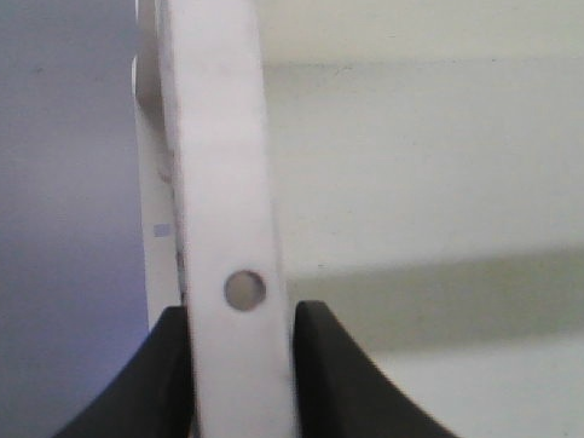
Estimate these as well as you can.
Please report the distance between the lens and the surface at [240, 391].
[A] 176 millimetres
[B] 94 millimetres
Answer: B
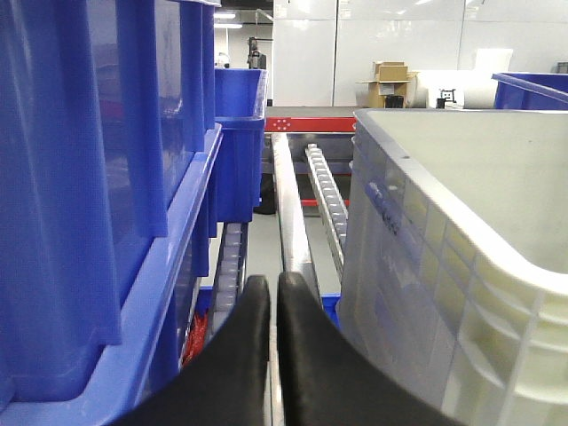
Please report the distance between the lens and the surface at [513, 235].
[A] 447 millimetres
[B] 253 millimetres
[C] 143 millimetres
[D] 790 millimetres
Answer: A
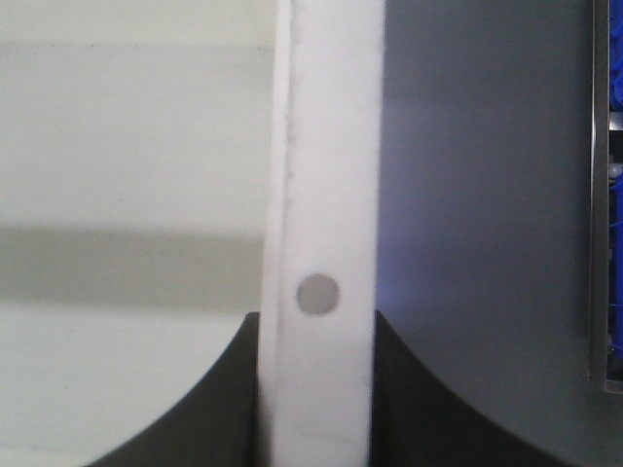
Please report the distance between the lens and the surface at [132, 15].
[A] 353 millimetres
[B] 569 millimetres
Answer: A
